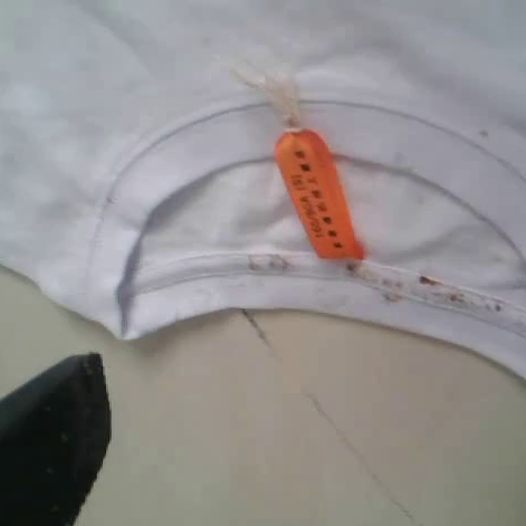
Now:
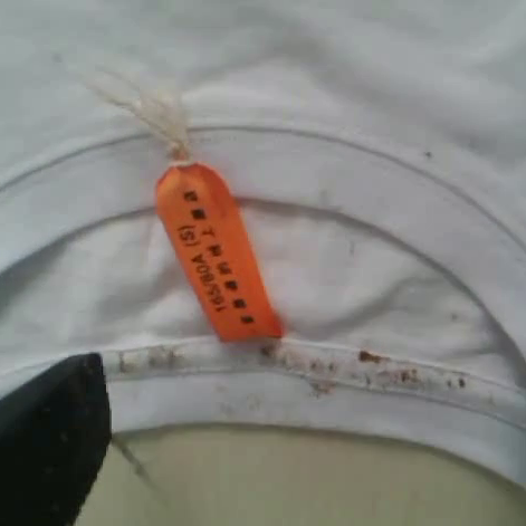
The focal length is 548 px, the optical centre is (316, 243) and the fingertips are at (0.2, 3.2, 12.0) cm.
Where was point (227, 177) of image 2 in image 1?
[327, 139]
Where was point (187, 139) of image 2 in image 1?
[298, 109]
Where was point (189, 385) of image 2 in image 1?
[296, 284]
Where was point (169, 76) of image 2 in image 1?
[287, 61]
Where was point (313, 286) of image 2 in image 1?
[388, 224]
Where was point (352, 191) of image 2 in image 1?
[422, 157]
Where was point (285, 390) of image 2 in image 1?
[364, 296]
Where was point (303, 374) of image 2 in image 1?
[377, 287]
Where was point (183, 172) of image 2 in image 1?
[295, 136]
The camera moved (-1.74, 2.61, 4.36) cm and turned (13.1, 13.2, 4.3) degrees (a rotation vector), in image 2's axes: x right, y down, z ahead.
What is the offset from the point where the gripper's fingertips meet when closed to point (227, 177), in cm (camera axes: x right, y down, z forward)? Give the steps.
In image 1: (327, 139)
Lens distortion: small
Without the rotation = (327, 139) rotated by (-13.1, -13.2, -4.3) degrees = (196, 269)
Parallax in y = 269 - 177 = 92 px
Pixels from centre = 269 - 243 = 26 px
Depth = (focal length · move down - pixels from centre · move ahead) / parallax = (548 · 2.61 - 26 · 4.36) / 92 = (1430.28 - 113.36) / 92 = 1316.92 / 92 = 14.3 cm
Right of the camera = (x - centre x) · depth / focal length = (227 - 316) · 14.3 / 548 = -2.3 cm
Down from the camera = (y - centre y) · depth / focal length = (177 - 243) · 14.3 / 548 = -1.7 cm
Offset = (right, down, depth) - fingertips = (-2.3, -1.7, 14.3) - (0.2, 3.2, 12.0) = (-2.5, -4.9, 2.3) cm
Would the fingertips close on that exact spot? no
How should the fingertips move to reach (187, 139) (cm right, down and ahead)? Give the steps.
In image 1: (298, 109)
Lens distortion: small
Without the rotation = (298, 109) rotated by (-13.1, -13.2, -4.3) degrees = (165, 241)
Parallax in y = 241 - 139 = 102 px
Pixels from centre = 241 - 243 = -2 px
Depth = (focal length · move down - pixels from centre · move ahead) / parallax = (548 · 2.61 - (-2) · 4.36) / 102 = (1430.28 - (-8.72)) / 102 = 1439 / 102 = 14.1 cm
Right of the camera = (x - centre x) · depth / focal length = (187 - 316) · 14.1 / 548 = -3.3 cm
Down from the camera = (y - centre y) · depth / focal length = (139 - 243) · 14.1 / 548 = -2.7 cm
Offset = (right, down, depth) - fingertips = (-3.3, -2.7, 14.1) - (0.2, 3.2, 12.0) = (-3.5, -5.9, 2.1) cm
Would the fingertips close on that exact spot? no
